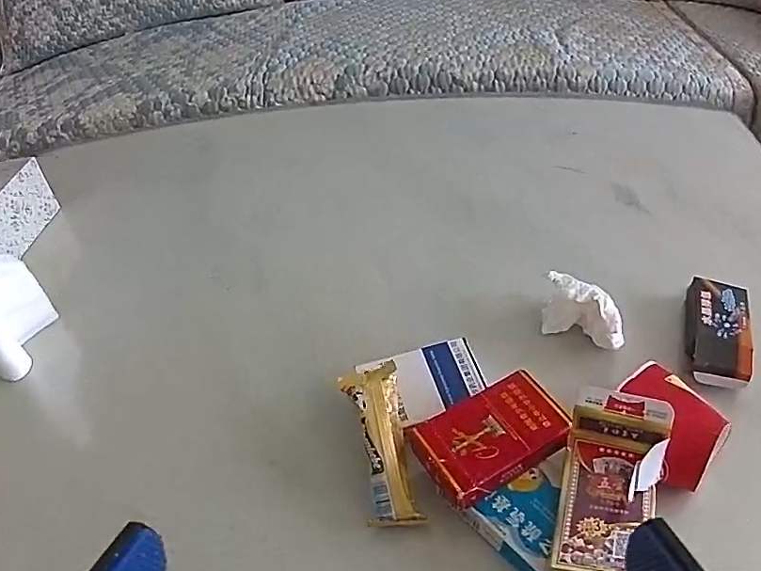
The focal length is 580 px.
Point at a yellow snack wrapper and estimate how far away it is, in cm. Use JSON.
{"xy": [372, 388], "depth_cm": 36.6}
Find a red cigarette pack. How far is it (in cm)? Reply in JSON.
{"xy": [502, 432], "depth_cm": 34.5}
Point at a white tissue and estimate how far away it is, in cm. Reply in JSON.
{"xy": [580, 304], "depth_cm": 41.9}
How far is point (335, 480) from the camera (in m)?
0.39
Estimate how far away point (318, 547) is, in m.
0.36
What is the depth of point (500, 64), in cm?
89.7
